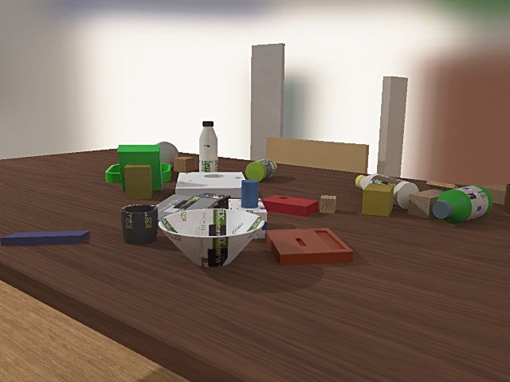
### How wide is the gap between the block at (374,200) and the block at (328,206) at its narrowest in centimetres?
Approximately 5.0 centimeters.

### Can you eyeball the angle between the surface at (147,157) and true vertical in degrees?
Approximately 28°.

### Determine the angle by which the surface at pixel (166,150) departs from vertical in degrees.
Approximately 0°.

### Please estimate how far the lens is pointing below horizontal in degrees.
Approximately 12°.

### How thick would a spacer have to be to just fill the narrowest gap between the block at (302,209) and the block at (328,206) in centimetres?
Approximately 0.5 centimeters.

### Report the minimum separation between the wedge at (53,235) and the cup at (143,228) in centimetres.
Approximately 5.9 centimeters.

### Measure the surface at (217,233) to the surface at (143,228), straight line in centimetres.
Approximately 11.2 centimeters.

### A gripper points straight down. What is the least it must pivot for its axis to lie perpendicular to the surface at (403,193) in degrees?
Approximately 90°.

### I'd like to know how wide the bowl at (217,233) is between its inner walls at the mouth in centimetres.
Approximately 13.3 centimeters.

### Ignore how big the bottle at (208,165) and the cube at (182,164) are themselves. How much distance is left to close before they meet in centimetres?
Approximately 6.6 centimeters.

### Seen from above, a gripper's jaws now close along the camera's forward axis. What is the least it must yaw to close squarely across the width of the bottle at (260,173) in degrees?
Approximately 63°.

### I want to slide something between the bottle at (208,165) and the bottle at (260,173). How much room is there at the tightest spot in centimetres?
Approximately 8.7 centimeters.

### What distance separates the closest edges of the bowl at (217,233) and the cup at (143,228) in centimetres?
Approximately 5.0 centimeters.

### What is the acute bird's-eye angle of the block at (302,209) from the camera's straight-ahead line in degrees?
Approximately 60°.

